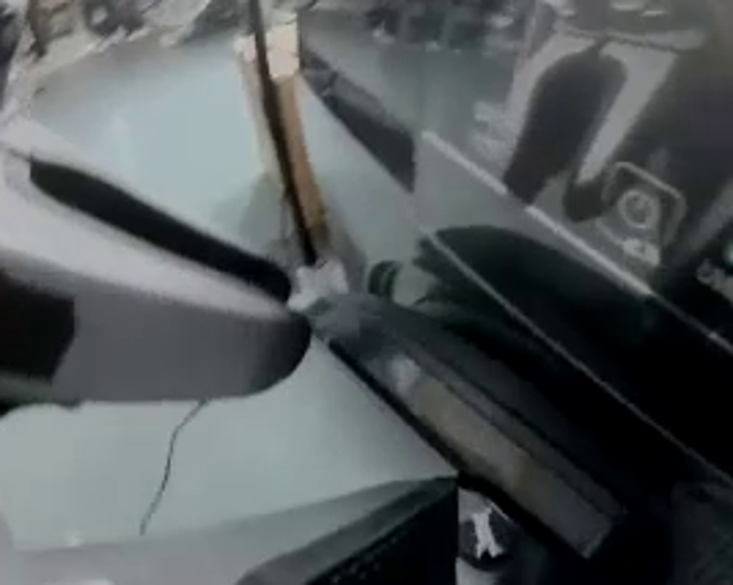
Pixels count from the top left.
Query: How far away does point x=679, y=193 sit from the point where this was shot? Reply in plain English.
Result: Roughly 6.6 cm from the viewpoint.
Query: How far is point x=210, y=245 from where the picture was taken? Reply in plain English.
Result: About 14.9 cm from the camera.
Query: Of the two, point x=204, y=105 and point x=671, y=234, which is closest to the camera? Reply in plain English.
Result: It's point x=671, y=234.
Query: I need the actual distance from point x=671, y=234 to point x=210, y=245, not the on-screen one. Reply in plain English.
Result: My estimate is 14.0 cm.
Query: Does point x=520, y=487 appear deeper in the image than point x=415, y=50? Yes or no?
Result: no
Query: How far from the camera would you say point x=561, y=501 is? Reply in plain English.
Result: 8.3 cm from the camera.
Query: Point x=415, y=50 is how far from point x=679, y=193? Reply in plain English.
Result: 11.4 cm
